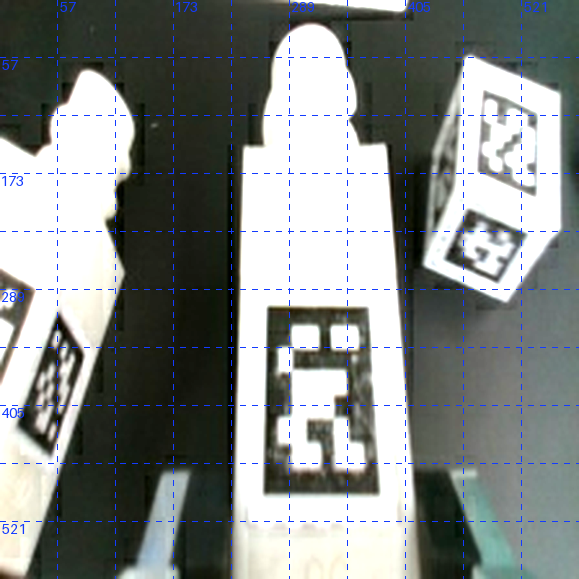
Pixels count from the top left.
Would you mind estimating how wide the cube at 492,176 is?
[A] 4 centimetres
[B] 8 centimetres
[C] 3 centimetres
A
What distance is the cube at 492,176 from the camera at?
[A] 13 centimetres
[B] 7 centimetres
A
